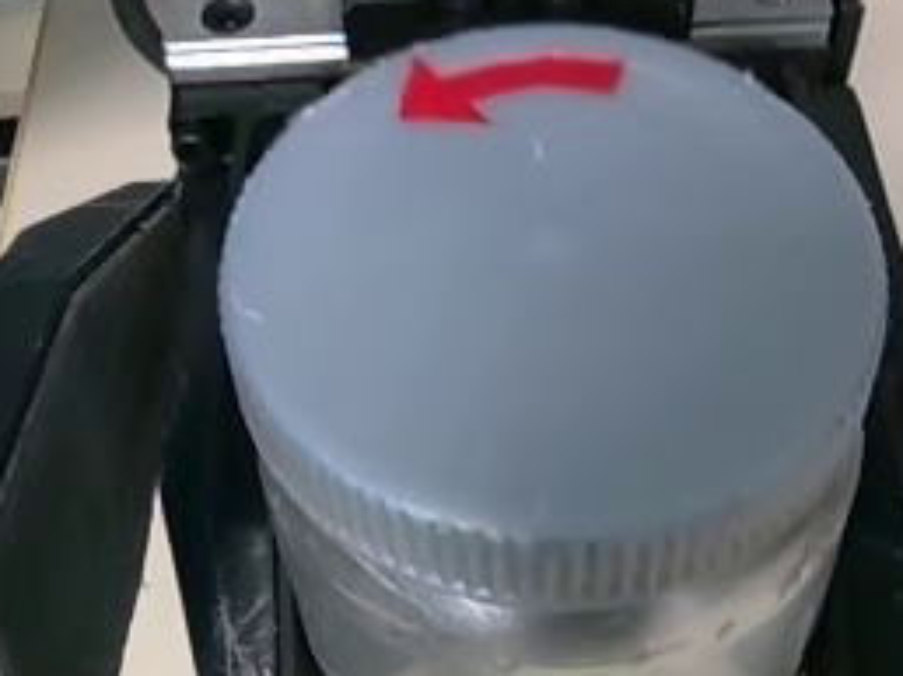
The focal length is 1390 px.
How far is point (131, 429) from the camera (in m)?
0.111
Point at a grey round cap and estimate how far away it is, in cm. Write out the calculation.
Pixel: (554, 281)
Edges: (222, 313), (883, 313)
Size in pixels = 883 − 222 = 661 px
Real size ≈ 5.0 cm
Distance from the camera = focal length × real size ÷ size in pixels = 1390 × 5.0 ÷ 661 = 10.5 cm
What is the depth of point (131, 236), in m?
0.113
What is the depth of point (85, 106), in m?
0.366
